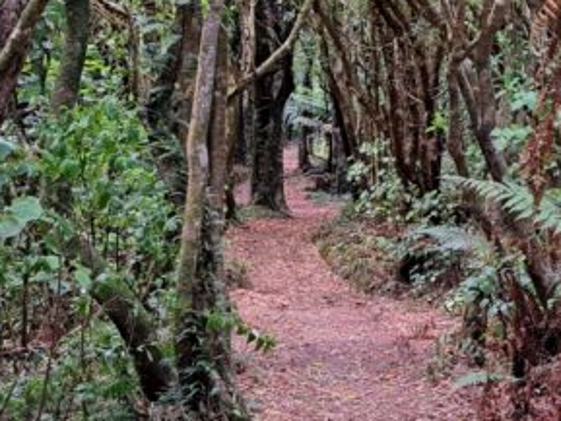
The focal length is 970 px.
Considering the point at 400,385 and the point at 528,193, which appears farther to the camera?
the point at 400,385

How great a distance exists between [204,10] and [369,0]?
6917mm

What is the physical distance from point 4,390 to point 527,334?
12.4 feet

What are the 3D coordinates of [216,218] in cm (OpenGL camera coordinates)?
(-50, -5, -787)

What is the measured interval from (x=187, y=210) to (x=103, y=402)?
1510mm

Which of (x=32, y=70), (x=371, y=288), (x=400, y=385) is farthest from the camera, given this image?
(x=371, y=288)

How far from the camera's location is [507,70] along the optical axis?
38.3 feet

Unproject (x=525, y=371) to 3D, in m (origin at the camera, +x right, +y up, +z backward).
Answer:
(1.89, -1.23, -7.44)

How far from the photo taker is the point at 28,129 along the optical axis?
265 inches

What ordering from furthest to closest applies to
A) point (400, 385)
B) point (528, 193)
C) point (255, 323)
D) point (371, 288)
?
1. point (371, 288)
2. point (255, 323)
3. point (400, 385)
4. point (528, 193)

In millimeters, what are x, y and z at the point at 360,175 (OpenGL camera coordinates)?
(1478, 653, -17632)

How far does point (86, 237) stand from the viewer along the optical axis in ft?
22.8

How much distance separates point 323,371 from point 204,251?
2.45 metres

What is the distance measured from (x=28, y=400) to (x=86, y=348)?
855mm

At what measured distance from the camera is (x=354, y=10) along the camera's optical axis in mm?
17504

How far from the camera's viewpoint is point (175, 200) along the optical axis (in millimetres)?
9056

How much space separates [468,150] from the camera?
13.5 meters

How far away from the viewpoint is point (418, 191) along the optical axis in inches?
584

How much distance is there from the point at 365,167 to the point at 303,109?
14.3 meters

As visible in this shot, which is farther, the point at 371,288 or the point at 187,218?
the point at 371,288

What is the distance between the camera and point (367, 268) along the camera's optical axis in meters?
13.7

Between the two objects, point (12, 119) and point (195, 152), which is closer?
point (12, 119)

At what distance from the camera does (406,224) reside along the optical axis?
1456 cm
